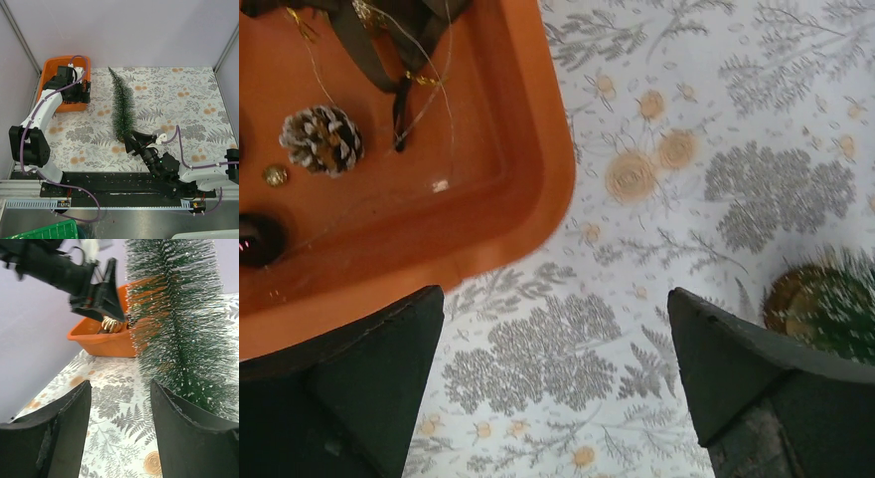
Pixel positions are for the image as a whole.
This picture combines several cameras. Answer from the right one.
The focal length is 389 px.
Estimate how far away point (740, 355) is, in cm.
9.0
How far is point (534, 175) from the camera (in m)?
0.21
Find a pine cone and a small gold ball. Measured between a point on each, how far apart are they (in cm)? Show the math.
Pine cone: at (321, 139), depth ≈ 23.4 cm
Small gold ball: at (275, 176), depth ≈ 26.1 cm
Gap across the image ≈ 5.2 cm
Depth gap = 26.1 − 23.4 = 2.7 cm
Distance = √(gap across the image² + depth gap²) = √(5.2² + 2.7²) = 5.9 cm
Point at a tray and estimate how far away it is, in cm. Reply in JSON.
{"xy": [547, 149], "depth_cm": 18.5}
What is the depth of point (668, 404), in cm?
34.4
